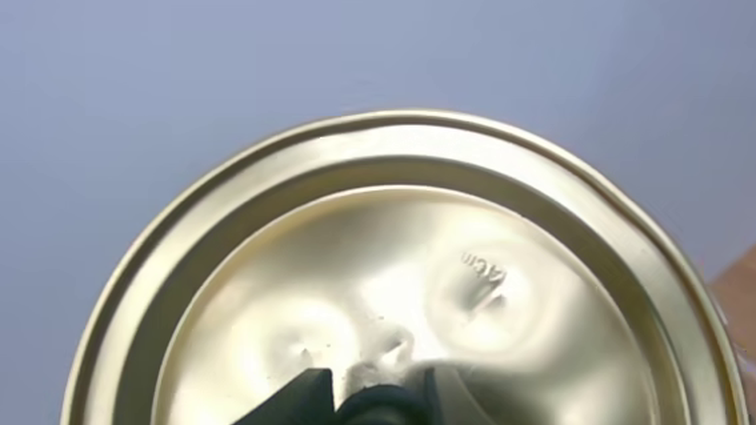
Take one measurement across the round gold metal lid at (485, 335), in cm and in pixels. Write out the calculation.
Actual size ≈ 16.4 cm
Endpoints: (109, 285), (736, 370)
Apparent size = √((736 − 109)² + (370 − 285)²) = 633 px
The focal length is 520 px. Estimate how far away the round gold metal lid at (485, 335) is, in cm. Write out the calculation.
Distance = focal length × actual size / apparent size = 520 × 16.4 / 633 = 13.5 cm
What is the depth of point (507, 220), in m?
0.144
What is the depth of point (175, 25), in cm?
23.1
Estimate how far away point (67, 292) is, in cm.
26.3
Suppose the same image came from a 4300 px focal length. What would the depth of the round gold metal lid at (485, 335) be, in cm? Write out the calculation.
Distance = focal length × actual size / apparent size = 4300 × 16.4 / 633 = 111.4 cm
